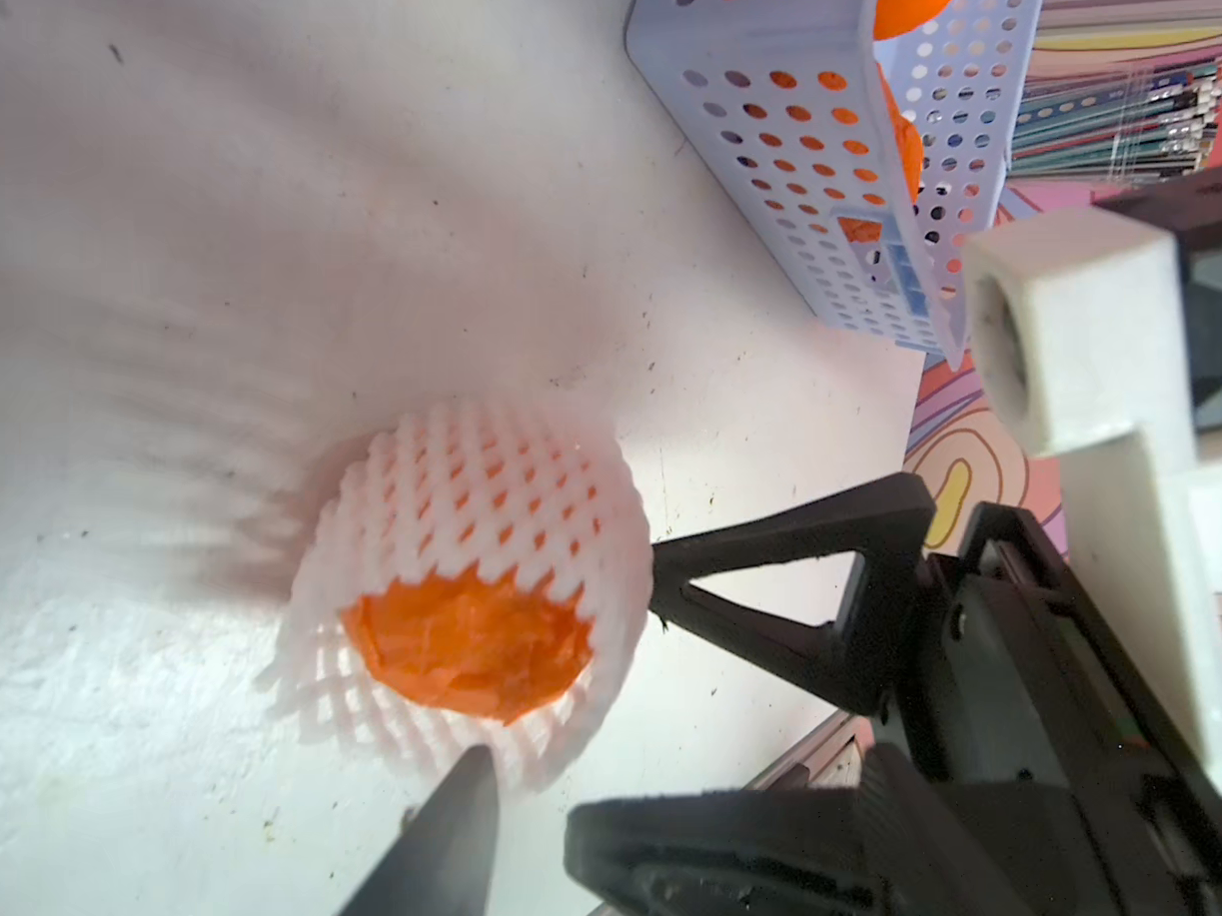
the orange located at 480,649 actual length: 5 centimetres
